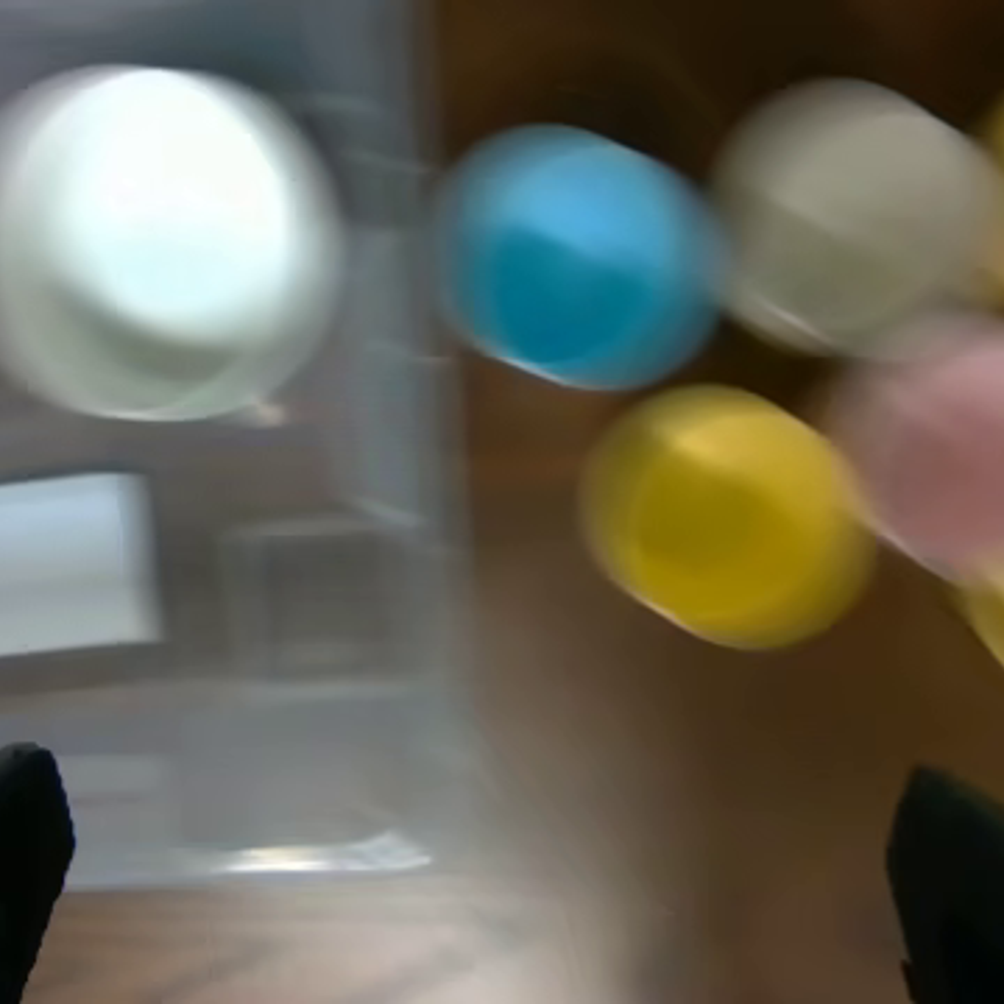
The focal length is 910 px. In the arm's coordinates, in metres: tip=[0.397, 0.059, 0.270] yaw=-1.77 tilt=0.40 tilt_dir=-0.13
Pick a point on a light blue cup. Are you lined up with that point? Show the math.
Light blue cup: pixel (581, 246)
Spot straight below the gripper: (489, 566)
Offset right in the picture ≈ 0.030 m
Offset up in the picture ≈ 0.112 m
Picture right, in the arm's axes = (cos(yaw), sin(yaw)) = (cos(-1.77), sin(-1.77)) = (-0.198, -0.980)
Picture up, in the arm's axes = (-sin(yaw), cos(yaw)) = (0.980, -0.198)
Move = offset right · picture right + offset up · picture up = 0.030 · (-0.198, -0.980) + 0.112 · (0.980, -0.198) = (0.104, -0.052) m
Goal = tip + move = (0.397, 0.059) + (0.104, -0.052) = (0.501, 0.007) m
Length of the move = √(0.104² + (-0.052)²) = 0.116 m
Lined up (within 0.02 m)? 0.116 ≥ 0.02, so no
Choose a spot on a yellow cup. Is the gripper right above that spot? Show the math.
Yellow cup: pixel (726, 534)
Spot straight below the gripper: (489, 566)
Offset right in the picture ≈ 0.079 m
Offset up in the picture ≈ 0.019 m
Picture right, in the arm's axes = (cos(yaw), sin(yaw)) = (cos(-1.77), sin(-1.77)) = (-0.198, -0.980)
Picture up, in the arm's axes = (-sin(yaw), cos(yaw)) = (0.980, -0.198)
Move = offset right · picture right + offset up · picture up = 0.079 · (-0.198, -0.980) + 0.019 · (0.980, -0.198) = (0.003, -0.081) m
Goal = tip + move = (0.397, 0.059) + (0.003, -0.081) = (0.400, -0.022) m
Length of the move = √(0.003² + (-0.081)²) = 0.081 m
Lined up (within 0.02 m)? 0.081 ≥ 0.02, so no
